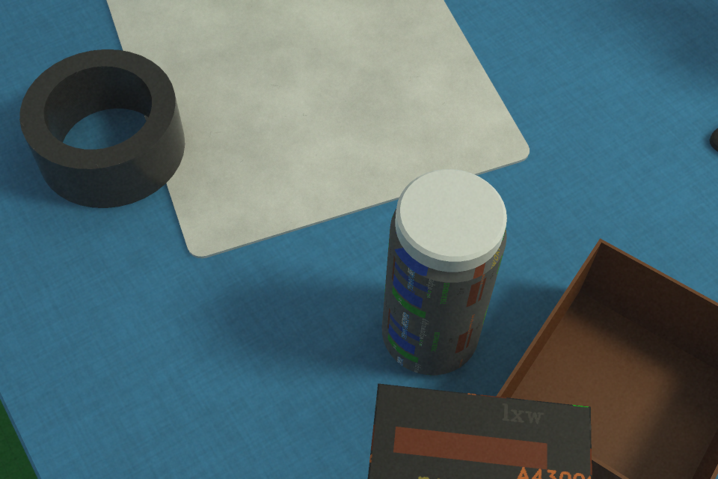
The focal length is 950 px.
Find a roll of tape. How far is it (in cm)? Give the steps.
Location: (87, 96)
Endpoints: (83, 52), (121, 205)
Size in pixels = sqrt((121 - 83)**2 + (205 - 52)**2) = 158 px
Actual size ~ 11.9 cm
Depth = focal length * actual size / size in pixels = 950 * 11.9 / 158 = 71.6 cm
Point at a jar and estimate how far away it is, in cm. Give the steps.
Location: (441, 269)
Endpoints: (387, 267), (496, 276)
Size in pixels = sqrt((496 - 387)**2 + (276 - 267)**2) = 109 px
Actual size ~ 6.2 cm
Depth = focal length * actual size / size in pixels = 950 * 6.2 / 109 = 54.0 cm
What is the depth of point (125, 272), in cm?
66.1
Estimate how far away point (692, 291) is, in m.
0.582
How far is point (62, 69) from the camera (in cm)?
69.0
